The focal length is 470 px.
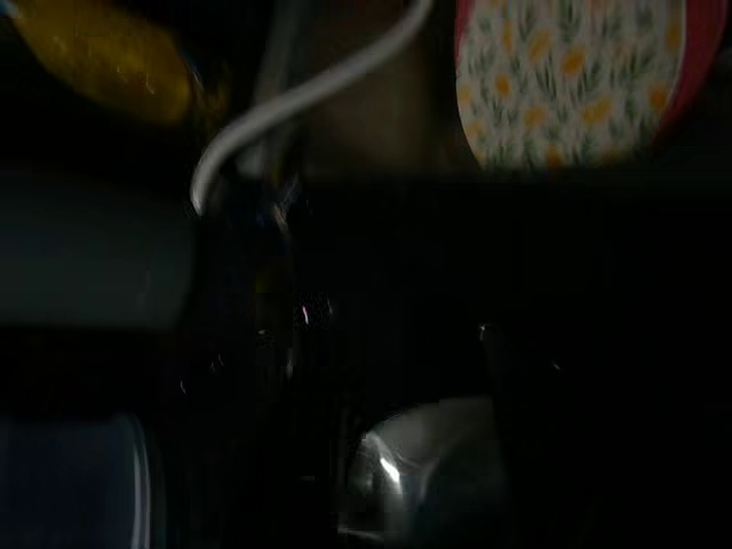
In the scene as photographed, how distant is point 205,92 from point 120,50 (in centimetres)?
6.4

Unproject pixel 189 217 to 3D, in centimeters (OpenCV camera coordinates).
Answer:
(-13.5, -3.8, 33.2)

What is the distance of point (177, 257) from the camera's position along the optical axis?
1.060ft

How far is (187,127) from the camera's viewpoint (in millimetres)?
381

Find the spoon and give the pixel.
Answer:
(426, 467)

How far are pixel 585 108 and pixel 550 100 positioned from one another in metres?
0.022

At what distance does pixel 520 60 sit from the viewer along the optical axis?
0.958ft

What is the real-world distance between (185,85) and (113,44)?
5.4 centimetres

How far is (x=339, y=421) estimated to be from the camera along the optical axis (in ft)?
0.287

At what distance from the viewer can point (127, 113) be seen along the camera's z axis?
0.362m

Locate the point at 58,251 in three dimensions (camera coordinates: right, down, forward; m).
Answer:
(-0.200, -0.012, 0.288)

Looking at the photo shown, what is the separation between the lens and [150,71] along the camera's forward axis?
1.165ft

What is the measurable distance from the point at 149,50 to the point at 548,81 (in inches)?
11.47

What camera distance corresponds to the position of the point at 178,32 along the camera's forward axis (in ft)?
1.263

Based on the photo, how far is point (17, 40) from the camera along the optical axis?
31.1 centimetres
